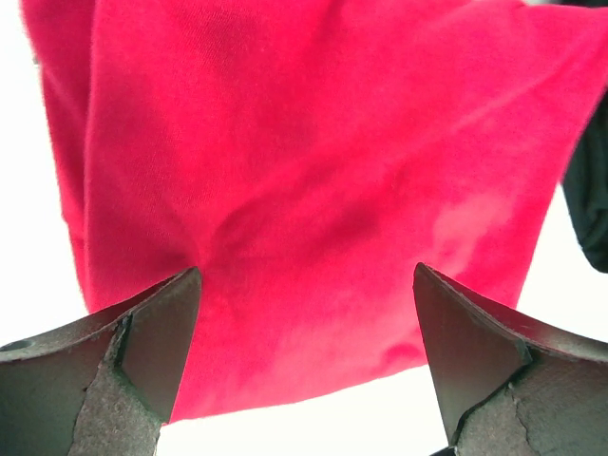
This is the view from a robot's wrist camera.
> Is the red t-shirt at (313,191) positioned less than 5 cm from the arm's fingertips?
yes
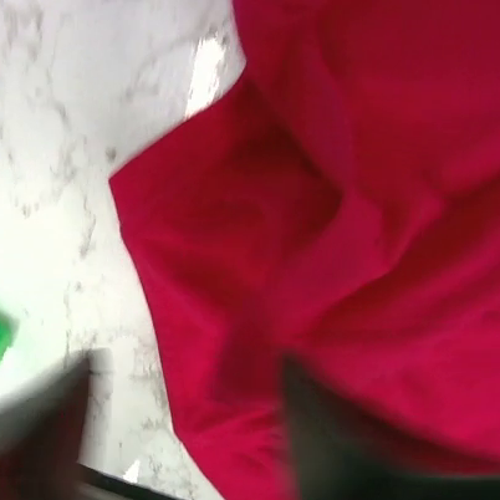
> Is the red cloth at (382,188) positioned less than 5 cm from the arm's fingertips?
no
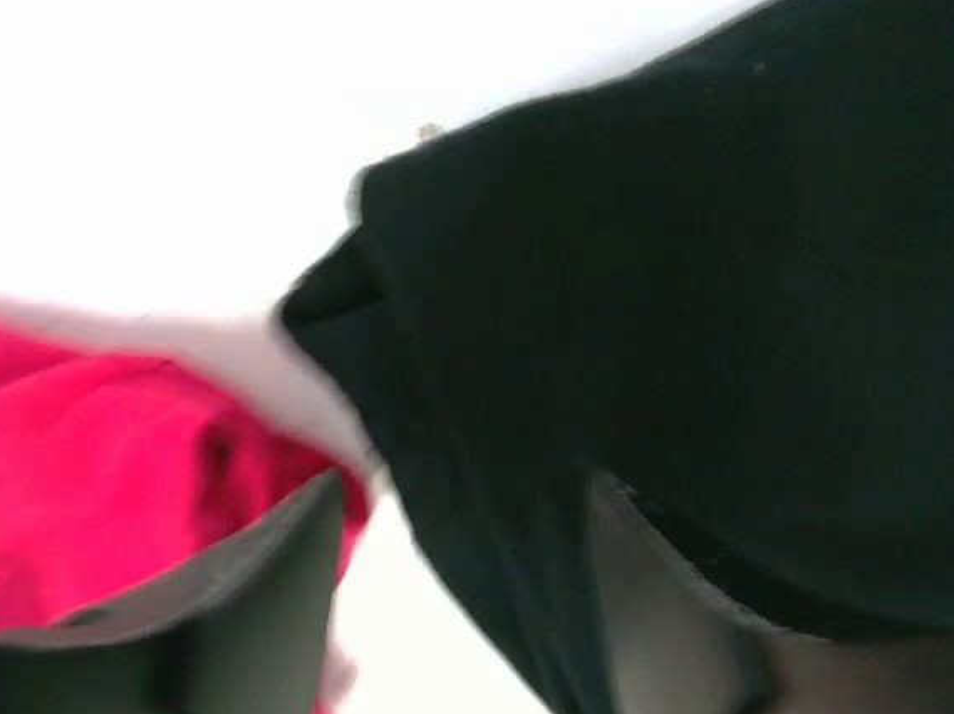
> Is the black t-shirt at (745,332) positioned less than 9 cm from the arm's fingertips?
yes
